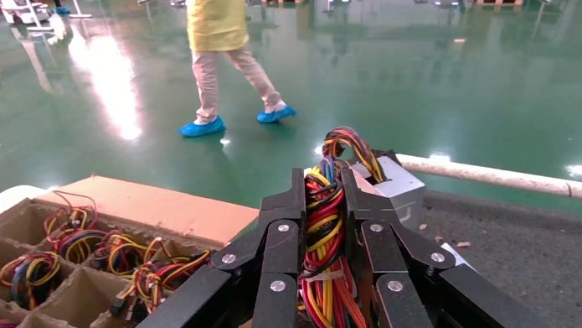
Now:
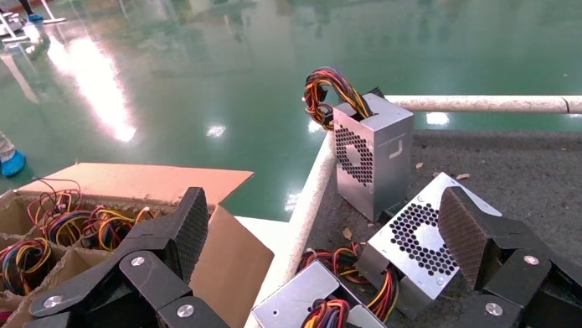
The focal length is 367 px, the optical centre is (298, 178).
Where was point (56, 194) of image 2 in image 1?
[72, 209]
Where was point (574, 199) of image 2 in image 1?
[568, 283]
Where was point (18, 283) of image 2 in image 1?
[26, 297]
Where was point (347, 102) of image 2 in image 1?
[364, 165]
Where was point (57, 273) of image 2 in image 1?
[63, 290]
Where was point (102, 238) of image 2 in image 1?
[112, 262]
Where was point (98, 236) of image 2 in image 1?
[108, 259]
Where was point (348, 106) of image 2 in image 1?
[364, 169]
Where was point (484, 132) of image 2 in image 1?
[488, 201]
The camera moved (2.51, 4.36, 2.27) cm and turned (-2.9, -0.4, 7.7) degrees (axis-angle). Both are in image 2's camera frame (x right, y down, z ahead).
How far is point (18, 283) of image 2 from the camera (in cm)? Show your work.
Same point in image 1: (26, 297)
Lens distortion: small
Corrected for the turn = (26, 297) rotated by (2.9, 0.4, -7.7) degrees = (51, 310)
Disparity in x = 51 - 18 = 33 px
Pixels from centre = 51 - 298 = -247 px
Depth = (focal length * move right - pixels from centre * move ahead) / disparity = (367 * 2.51 - (-247) * 2.27) / 33 = (921.17 - (-560.69)) / 33 = 1481.86 / 33 = 44.9 cm
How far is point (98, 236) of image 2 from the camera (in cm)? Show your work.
Same point in image 1: (108, 259)
Lens distortion: small
Corrected for the turn = (108, 259) rotated by (2.9, 0.4, -7.7) degrees = (125, 264)
Disparity in y = 264 - 236 = 28 px
Pixels from centre = 264 - 178 = 86 px
Depth = (focal length * move down - pixels from centre * move ahead) / disparity = (367 * 4.36 - 86 * 2.27) / 28 = (1600.12 - 195.22) / 28 = 1404.9 / 28 = 50.2 cm
